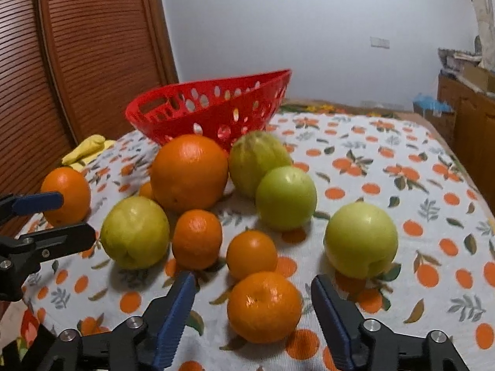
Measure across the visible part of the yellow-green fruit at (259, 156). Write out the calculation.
Real size ~ 5.7 cm
Endpoints: (232, 181), (278, 140)
Size in pixels = sqrt((278 - 232)**2 + (181 - 140)**2) = 62 px
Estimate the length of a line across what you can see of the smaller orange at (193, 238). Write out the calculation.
Real size ~ 3.6 cm
Endpoints: (173, 234), (220, 245)
Size in pixels = sqrt((220 - 173)**2 + (245 - 234)**2) = 48 px
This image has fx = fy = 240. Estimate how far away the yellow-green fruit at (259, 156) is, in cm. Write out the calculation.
Depth = focal length * real size / size in pixels = 240 * 5.7 / 62 = 22.1 cm
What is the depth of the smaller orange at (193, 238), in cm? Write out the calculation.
Depth = focal length * real size / size in pixels = 240 * 3.6 / 48 = 18.0 cm
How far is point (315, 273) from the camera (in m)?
0.169
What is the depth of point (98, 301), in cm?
17.1
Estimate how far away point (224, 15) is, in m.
1.619
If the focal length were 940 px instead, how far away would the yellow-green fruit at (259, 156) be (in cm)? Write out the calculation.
Depth = focal length * real size / size in pixels = 940 * 5.7 / 62 = 86.4 cm
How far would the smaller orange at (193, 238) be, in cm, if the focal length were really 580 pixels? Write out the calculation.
Depth = focal length * real size / size in pixels = 580 * 3.6 / 48 = 43.5 cm
